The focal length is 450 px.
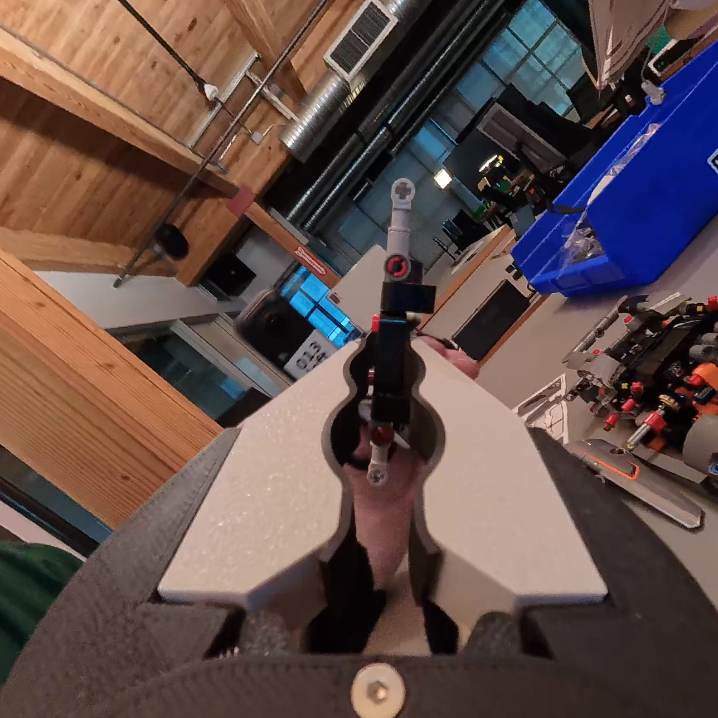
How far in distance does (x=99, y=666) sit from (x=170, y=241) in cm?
559.7

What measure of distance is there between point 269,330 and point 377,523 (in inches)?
6.47

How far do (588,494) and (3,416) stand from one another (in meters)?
0.858

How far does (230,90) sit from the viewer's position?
4405mm

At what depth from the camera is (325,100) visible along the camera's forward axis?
4501 millimetres

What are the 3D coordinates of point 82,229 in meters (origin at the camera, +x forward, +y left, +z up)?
(4.256, 2.469, 1.141)

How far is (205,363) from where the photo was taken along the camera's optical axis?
486.6 cm

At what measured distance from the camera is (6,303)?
0.715m

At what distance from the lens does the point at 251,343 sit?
1.110ft

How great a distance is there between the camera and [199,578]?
6.5 centimetres

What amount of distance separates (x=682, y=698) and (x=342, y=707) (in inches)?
1.57

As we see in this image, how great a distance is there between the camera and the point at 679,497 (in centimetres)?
22.1

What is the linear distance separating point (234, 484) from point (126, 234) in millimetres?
5466

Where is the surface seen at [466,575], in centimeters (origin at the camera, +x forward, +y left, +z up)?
(6.5, -1.6, -3.3)

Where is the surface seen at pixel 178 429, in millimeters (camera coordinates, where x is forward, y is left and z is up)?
(755, 297, -120)

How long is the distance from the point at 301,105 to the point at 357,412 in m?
5.167

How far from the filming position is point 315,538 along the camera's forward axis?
0.070 metres

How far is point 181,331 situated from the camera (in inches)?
182.21
